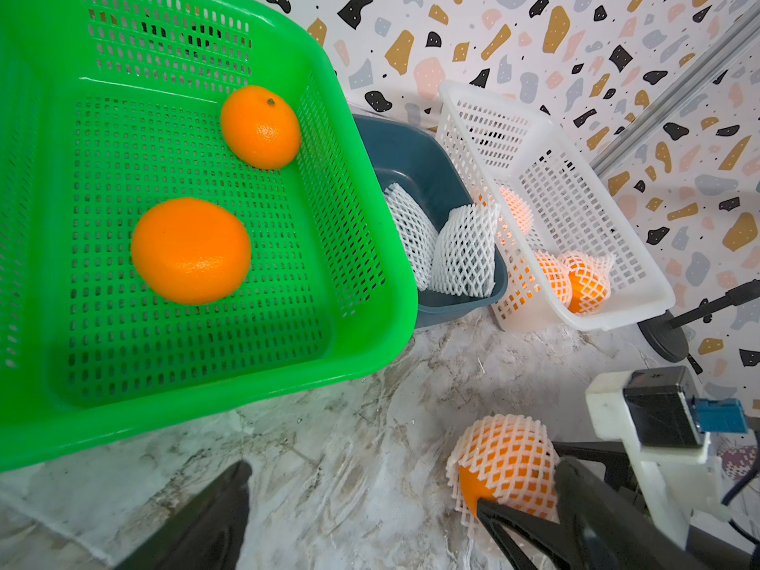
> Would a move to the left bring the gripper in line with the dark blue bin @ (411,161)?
No
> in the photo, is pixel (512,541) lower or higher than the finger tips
In the photo, pixel (512,541) appears lower than the finger tips.
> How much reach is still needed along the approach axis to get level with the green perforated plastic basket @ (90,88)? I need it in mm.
280 mm in the pointing direction.
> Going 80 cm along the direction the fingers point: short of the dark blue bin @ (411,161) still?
No
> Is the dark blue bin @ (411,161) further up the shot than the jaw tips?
Yes.
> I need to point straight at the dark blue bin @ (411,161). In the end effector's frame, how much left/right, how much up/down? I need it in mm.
Aligning the claw with the dark blue bin @ (411,161) in gripper coordinates takes 14 mm to the right and 46 mm up.
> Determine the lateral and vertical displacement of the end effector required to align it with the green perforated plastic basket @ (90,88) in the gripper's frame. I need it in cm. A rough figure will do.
Go 28 cm to the left and 12 cm up.
